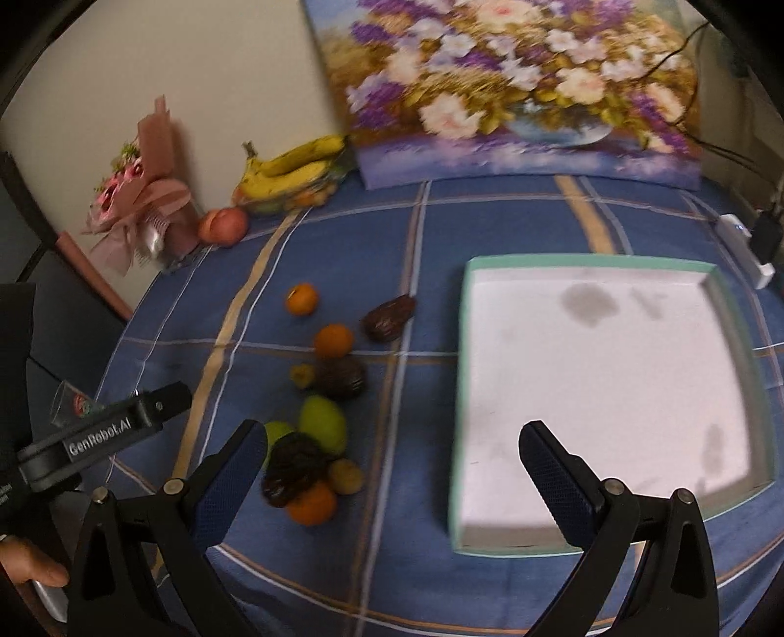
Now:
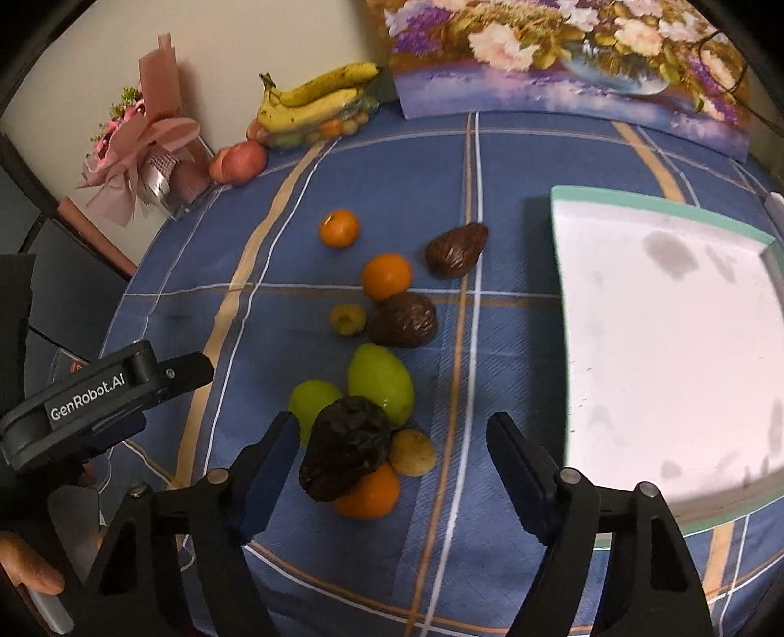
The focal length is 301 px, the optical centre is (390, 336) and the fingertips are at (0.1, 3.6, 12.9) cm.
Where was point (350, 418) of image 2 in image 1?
[292, 446]
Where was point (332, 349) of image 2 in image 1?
[291, 397]
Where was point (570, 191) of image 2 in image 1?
[487, 261]
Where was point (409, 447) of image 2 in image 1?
[341, 472]
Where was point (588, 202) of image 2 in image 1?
[504, 267]
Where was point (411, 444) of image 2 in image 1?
[343, 469]
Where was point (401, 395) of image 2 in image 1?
[335, 433]
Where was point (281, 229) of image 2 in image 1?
[258, 295]
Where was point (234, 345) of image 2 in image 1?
[219, 393]
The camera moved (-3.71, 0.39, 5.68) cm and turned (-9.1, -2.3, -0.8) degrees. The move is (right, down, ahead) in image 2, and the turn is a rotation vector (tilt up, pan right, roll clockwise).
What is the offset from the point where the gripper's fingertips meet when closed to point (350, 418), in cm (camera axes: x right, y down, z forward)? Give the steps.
Match in image 1: (292, 446)
Lens distortion: too large to triangulate
Depth by eye ≈ 12.7 cm
Right of the camera = (x − centre x) × depth ÷ focal length = (350 − 390) × 12.7 ÷ 301 = -1.7 cm
Down from the camera = (y − centre y) × depth ÷ focal length = (418 − 336) × 12.7 ÷ 301 = 3.5 cm
From the fingertips = (right, down, depth) − fingertips = (-1.7, 3.5, 12.7) − (0.1, 3.6, 12.9) = (-1.8, -0.1, -0.2) cm
Between the fingers? yes
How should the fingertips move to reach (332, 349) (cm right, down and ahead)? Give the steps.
Match in image 1: (291, 397)
Lens distortion: too large to triangulate
Depth by eye ≈ 21.3 cm
Right of the camera = (x − centre x) × depth ÷ focal length = (332 − 390) × 21.3 ÷ 301 = -4.1 cm
Down from the camera = (y − centre y) × depth ÷ focal length = (349 − 336) × 21.3 ÷ 301 = 0.9 cm
From the fingertips = (right, down, depth) − fingertips = (-4.1, 0.9, 21.3) − (0.1, 3.6, 12.9) = (-4.2, -2.7, 8.4) cm
Between the fingers? no
